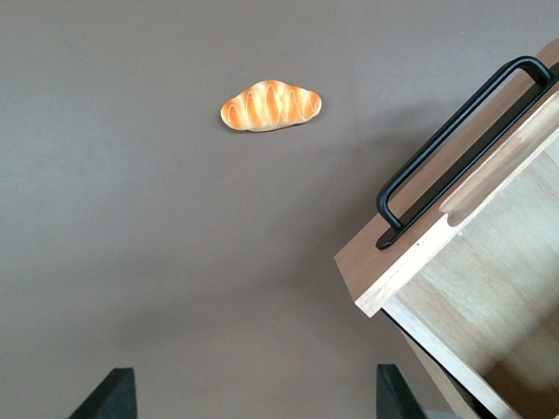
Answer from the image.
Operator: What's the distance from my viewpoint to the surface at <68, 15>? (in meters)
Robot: Estimated at 0.570 m.
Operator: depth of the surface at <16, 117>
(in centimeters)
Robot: Roughly 58.5 cm.
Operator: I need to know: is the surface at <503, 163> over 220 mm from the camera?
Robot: Yes
